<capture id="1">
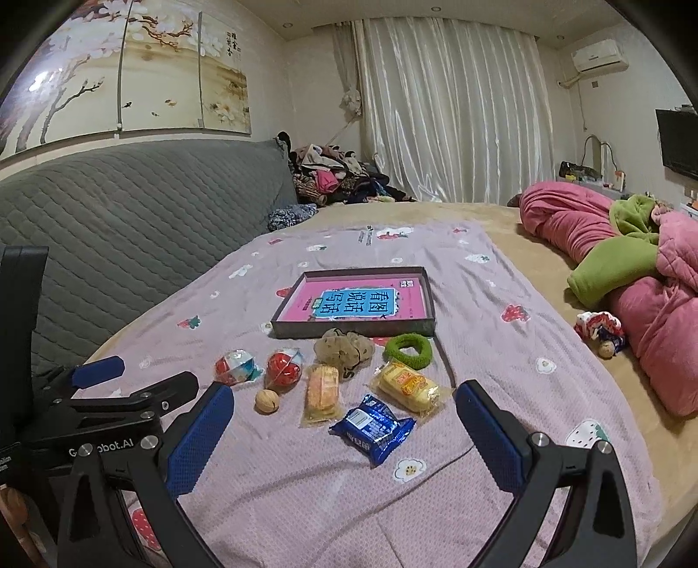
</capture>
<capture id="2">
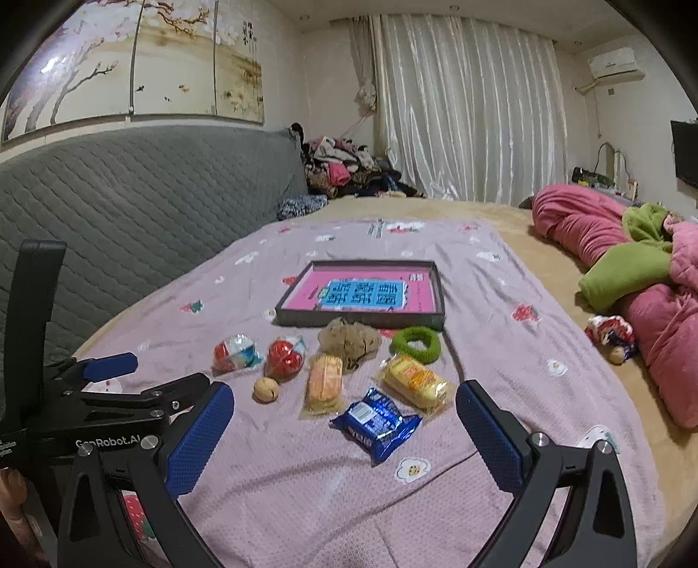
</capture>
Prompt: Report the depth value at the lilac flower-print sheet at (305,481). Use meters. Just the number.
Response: 0.214

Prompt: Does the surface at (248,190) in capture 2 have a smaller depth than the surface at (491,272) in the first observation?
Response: Nope.

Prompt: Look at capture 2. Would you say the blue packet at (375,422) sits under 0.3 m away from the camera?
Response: Yep.

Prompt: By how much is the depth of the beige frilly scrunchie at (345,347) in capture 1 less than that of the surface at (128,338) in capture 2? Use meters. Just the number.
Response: 0.067

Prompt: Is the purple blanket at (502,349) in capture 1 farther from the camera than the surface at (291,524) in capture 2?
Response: Yep.

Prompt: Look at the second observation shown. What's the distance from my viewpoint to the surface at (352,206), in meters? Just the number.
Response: 1.502

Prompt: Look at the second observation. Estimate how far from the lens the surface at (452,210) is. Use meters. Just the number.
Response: 1.288

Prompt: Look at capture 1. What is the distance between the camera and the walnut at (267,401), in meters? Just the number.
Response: 0.327

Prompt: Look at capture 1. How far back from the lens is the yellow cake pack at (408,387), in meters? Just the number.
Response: 0.305

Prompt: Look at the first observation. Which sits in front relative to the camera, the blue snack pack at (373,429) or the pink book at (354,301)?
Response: blue snack pack

